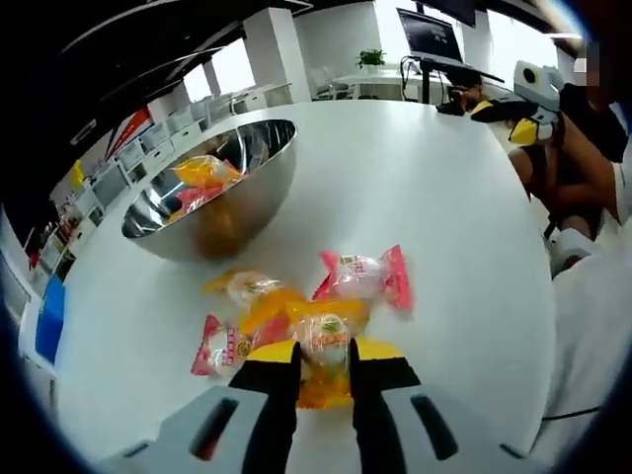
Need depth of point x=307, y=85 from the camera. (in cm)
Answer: 344.2
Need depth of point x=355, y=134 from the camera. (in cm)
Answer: 35.9
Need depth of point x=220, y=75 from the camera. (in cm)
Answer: 335.4
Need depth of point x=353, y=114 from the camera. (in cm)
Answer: 47.3
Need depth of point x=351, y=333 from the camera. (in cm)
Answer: 10.6
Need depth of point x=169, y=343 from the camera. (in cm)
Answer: 13.8
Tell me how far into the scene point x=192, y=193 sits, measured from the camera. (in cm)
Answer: 16.2
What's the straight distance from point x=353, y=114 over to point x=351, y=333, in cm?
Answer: 53.5
